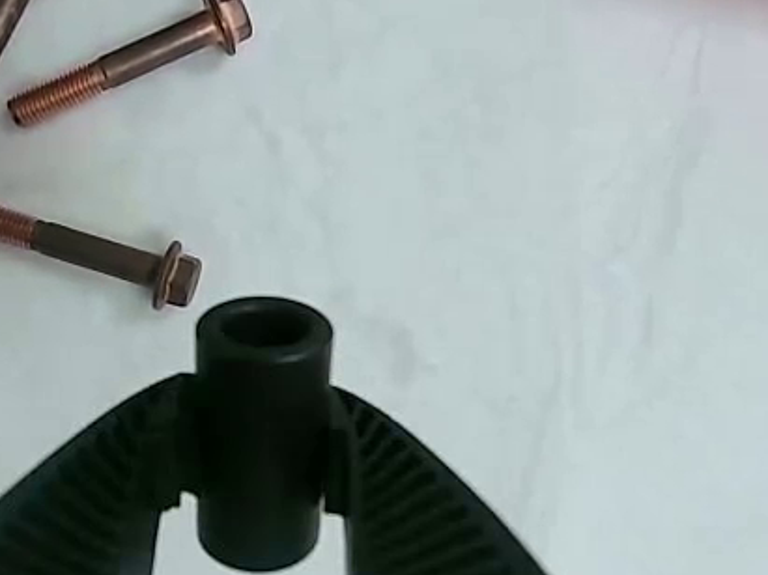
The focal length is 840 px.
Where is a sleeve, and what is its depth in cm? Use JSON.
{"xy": [264, 402], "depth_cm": 12.6}
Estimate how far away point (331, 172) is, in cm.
25.6
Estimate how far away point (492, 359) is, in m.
0.254
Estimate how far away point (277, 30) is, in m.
0.259
